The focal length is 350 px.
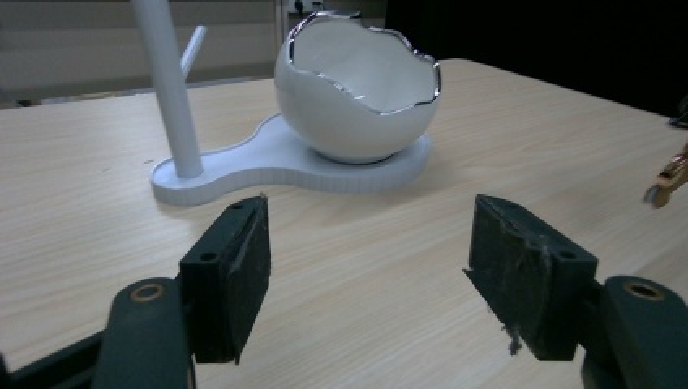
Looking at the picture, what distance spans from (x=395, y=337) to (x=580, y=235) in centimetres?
16.8

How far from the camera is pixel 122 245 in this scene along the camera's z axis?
21.0 centimetres

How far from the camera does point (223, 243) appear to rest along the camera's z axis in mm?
73

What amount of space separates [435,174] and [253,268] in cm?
25.3

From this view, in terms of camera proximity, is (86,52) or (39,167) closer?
(39,167)

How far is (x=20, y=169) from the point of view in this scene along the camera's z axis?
0.278 meters

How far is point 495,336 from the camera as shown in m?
0.174

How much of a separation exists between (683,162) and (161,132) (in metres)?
0.411

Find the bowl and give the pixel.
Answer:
(357, 86)

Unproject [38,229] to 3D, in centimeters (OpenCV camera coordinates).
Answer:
(-18.9, 2.2, 21.7)

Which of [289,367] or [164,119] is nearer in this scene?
[289,367]

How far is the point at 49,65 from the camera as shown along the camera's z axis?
3.926ft

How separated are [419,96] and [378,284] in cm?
17.9

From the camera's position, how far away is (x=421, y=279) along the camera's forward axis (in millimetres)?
203

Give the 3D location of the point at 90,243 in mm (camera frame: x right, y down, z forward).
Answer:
(-152, 30, 210)

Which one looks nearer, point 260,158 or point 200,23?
point 260,158

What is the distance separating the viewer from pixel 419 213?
26.0 centimetres

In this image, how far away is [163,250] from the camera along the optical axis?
0.687 feet
